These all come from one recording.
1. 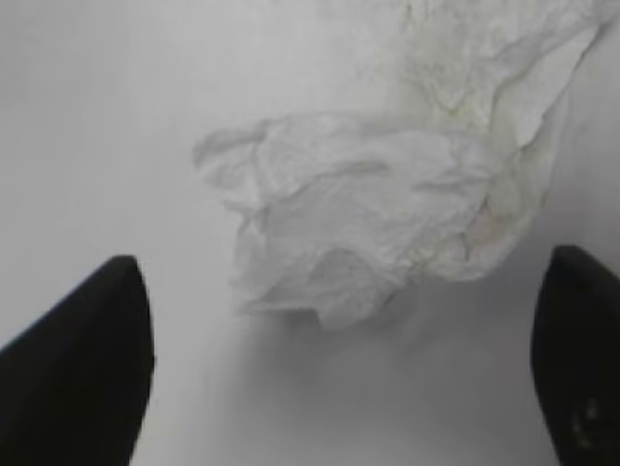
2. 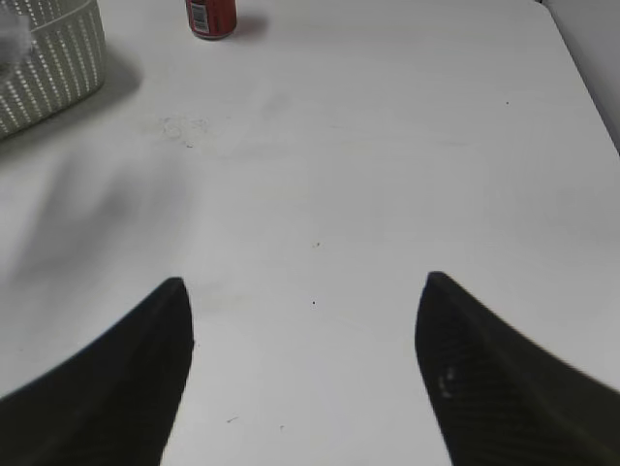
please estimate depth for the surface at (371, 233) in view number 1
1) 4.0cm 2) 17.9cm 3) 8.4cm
2)
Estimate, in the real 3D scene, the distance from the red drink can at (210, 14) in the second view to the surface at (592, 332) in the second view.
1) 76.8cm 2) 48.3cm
2)
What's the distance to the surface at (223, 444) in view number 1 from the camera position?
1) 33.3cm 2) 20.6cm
2)
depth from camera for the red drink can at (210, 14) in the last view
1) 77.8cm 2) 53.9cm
2)
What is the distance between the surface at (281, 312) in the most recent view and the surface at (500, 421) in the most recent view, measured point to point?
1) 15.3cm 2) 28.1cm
2)
